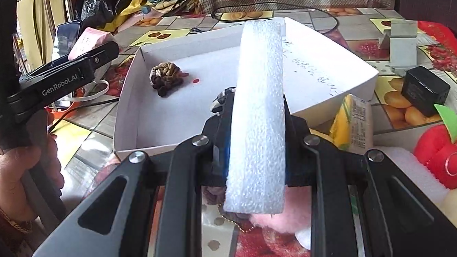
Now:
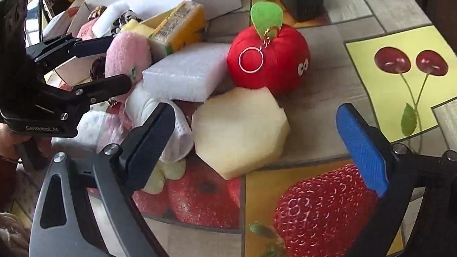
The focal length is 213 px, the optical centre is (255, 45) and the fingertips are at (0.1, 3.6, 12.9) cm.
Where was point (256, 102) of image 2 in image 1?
out of view
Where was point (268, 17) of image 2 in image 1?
[453, 122]
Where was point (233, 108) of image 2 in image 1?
out of view
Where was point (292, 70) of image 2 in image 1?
out of view
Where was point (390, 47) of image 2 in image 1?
out of view
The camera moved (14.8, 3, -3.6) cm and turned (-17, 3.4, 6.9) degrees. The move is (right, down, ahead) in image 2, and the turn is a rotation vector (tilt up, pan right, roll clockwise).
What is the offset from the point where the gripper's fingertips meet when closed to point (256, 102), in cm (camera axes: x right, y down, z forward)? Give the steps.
In image 1: out of view, so can't triangulate
Depth by eye ≈ 13.3 cm
Right of the camera = (x - centre x) · depth / focal length = (256 - 255) · 13.3 / 213 = 0.1 cm
Down from the camera = (y - centre y) · depth / focal length = (102 - 45) · 13.3 / 213 = 3.6 cm
Offset = (right, down, depth) - fingertips = (0.1, 3.6, 13.3) - (0.1, 3.6, 12.9) = (0.0, 0.0, 0.4) cm
If I closed now, would that point be between the fingertips? yes
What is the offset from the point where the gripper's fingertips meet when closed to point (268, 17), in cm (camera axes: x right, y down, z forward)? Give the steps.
In image 1: (453, 122)
Lens distortion: too large to triangulate
Depth by eye ≈ 16.2 cm
Right of the camera = (x - centre x) · depth / focal length = (268 - 255) · 16.2 / 213 = 1.0 cm
Down from the camera = (y - centre y) · depth / focal length = (17 - 45) · 16.2 / 213 = -2.1 cm
Offset = (right, down, depth) - fingertips = (1.0, -2.1, 16.2) - (0.1, 3.6, 12.9) = (0.9, -5.7, 3.3) cm
If I closed now, would that point be between the fingertips? no
